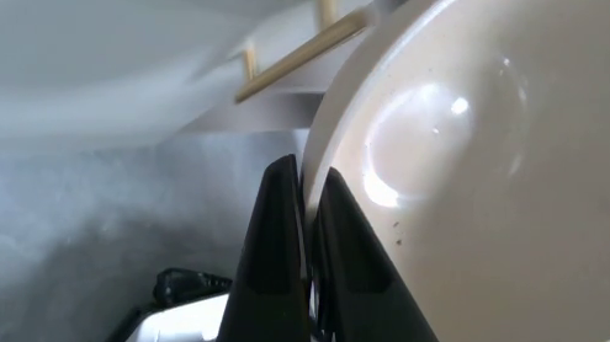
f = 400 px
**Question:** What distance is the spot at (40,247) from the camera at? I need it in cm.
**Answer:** Depth: 66.9 centimeters.

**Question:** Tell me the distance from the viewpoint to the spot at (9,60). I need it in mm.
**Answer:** Close to 221 millimeters.

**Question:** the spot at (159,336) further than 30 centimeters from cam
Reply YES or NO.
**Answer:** YES

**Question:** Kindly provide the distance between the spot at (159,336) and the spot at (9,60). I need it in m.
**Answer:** It's about 0.558 meters.

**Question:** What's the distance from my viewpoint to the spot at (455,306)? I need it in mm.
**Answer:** Somewhere near 156 millimeters.

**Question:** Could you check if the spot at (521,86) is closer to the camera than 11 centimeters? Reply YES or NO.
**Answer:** NO

